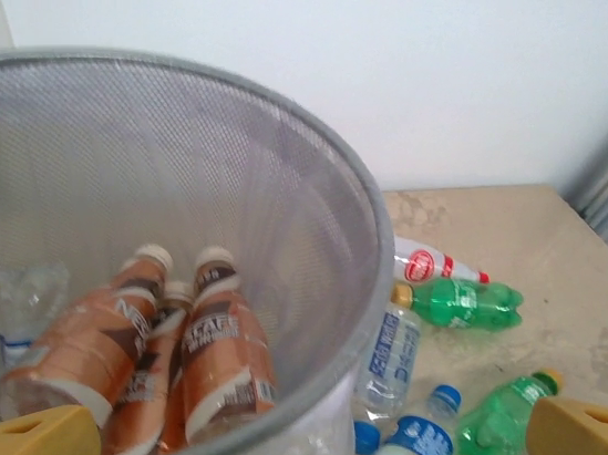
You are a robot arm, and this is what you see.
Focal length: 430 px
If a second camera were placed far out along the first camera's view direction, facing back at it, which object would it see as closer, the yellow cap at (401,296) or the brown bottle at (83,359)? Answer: the yellow cap
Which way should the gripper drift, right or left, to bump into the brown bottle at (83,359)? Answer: left
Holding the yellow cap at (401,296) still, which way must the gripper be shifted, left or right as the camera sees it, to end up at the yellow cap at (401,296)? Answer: right
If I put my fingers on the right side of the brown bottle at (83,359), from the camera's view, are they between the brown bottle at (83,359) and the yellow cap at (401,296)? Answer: yes
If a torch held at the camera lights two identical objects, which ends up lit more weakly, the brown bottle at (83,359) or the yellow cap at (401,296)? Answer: the yellow cap
